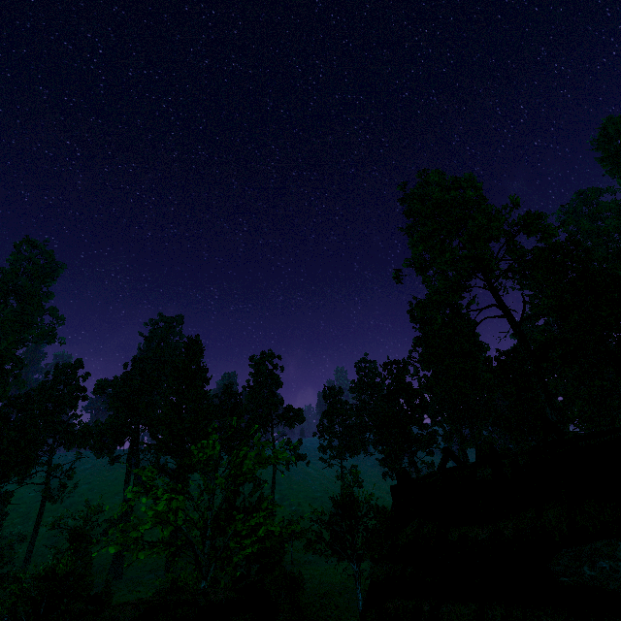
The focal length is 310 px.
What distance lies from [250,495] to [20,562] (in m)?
48.1

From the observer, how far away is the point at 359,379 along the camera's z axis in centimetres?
5853

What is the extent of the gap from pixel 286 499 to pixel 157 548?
192 feet

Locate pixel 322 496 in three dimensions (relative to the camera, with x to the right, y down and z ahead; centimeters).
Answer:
(272, 4170, 6969)

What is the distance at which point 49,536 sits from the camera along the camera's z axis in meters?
53.8

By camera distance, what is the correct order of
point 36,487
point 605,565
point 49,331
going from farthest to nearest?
point 36,487
point 49,331
point 605,565

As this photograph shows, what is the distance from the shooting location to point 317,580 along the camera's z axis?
103 ft

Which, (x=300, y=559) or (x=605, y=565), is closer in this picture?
(x=605, y=565)

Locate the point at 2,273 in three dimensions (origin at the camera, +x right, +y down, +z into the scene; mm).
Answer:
(-60461, -7332, 60938)

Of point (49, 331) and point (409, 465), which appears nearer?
point (409, 465)

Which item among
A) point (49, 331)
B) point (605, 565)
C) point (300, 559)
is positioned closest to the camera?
point (605, 565)

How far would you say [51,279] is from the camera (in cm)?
6562

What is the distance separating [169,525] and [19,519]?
230 feet

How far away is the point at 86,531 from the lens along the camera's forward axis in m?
27.7

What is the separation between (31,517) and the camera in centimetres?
5881

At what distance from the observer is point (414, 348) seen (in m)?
50.2

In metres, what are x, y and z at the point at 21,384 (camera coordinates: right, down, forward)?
(-52.09, 13.39, 56.03)

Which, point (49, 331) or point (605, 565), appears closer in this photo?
point (605, 565)

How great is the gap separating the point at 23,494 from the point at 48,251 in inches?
2135

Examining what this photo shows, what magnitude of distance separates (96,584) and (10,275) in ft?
176

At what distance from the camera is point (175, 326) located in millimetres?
66562

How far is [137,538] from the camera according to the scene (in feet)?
46.2

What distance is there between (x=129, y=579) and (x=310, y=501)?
36933 millimetres
